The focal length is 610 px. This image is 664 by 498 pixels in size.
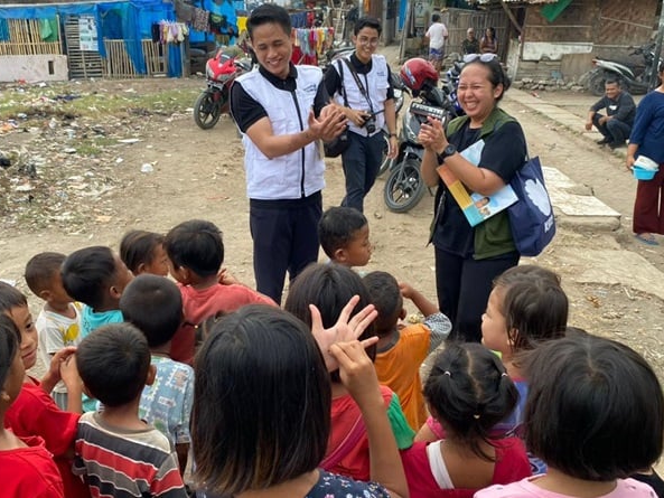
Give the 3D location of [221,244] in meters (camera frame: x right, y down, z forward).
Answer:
(-0.45, -0.02, 2.45)

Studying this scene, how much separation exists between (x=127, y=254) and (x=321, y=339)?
1684mm

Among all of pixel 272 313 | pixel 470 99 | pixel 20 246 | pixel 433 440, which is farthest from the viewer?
pixel 20 246

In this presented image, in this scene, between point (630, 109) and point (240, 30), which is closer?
point (630, 109)

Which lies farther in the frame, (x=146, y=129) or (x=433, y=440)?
(x=146, y=129)

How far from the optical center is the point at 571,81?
13.7m

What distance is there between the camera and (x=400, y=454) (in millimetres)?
1494

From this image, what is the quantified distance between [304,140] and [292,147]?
0.08m

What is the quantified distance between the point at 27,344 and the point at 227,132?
26.3 feet

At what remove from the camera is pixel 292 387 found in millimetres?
1088

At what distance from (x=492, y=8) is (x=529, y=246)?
15.2m

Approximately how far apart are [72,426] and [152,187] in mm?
5482

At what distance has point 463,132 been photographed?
2858 millimetres

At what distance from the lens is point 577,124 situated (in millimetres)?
10144

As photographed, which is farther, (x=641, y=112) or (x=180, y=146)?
(x=180, y=146)

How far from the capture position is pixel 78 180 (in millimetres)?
6789

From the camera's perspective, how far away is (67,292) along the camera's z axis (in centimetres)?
232

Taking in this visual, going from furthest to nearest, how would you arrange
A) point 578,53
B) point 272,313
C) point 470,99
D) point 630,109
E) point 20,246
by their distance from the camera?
point 578,53 → point 630,109 → point 20,246 → point 470,99 → point 272,313

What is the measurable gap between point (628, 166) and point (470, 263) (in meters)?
3.24

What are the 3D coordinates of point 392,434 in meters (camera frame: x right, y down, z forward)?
(0.13, 0.41, 1.36)

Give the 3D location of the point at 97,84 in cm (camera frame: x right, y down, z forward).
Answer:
(-571, -402, 1468)

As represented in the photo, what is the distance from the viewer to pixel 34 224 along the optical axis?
18.5 ft

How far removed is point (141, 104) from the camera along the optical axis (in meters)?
11.3
